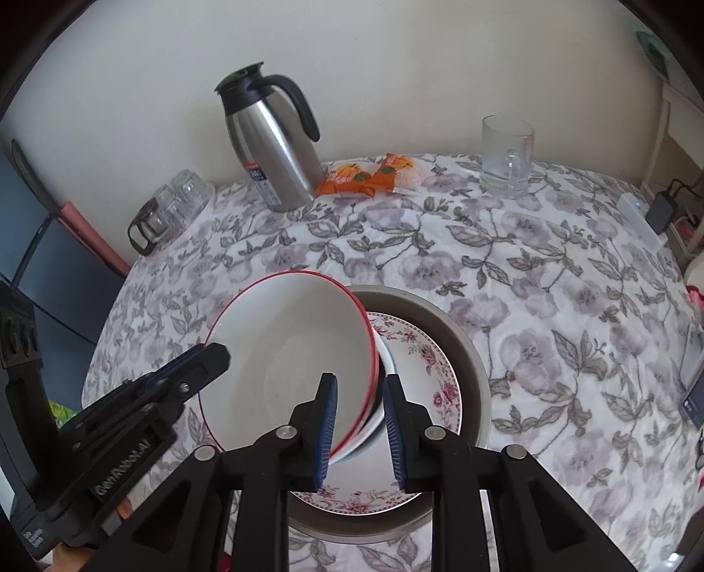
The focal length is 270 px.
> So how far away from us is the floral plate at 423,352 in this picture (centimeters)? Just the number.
23.3
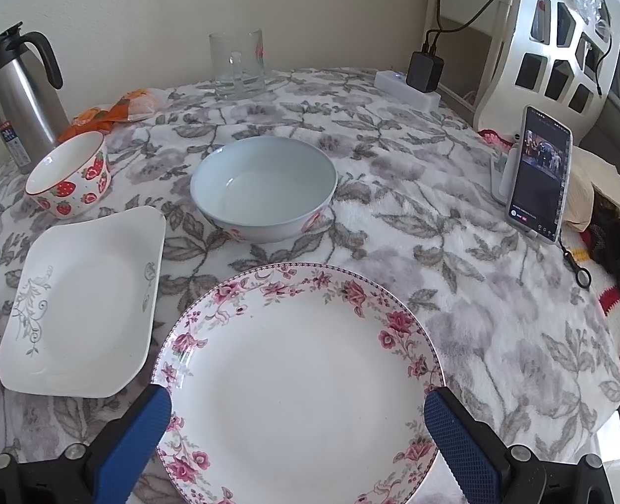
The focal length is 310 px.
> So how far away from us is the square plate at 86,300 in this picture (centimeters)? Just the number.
21.0
